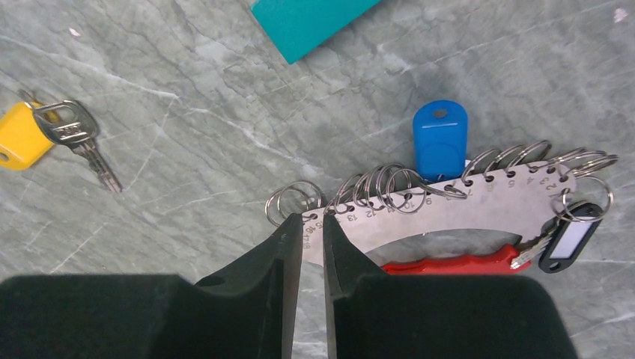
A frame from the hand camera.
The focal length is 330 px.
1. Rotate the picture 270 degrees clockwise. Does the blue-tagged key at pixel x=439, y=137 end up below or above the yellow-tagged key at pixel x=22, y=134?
above
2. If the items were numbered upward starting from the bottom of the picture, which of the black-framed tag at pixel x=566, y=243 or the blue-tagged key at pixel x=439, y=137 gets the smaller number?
the black-framed tag
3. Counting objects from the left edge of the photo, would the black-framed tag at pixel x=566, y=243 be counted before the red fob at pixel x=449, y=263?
no
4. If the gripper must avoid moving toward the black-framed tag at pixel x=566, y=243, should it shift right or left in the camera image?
left
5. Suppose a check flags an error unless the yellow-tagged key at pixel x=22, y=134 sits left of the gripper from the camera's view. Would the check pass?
yes
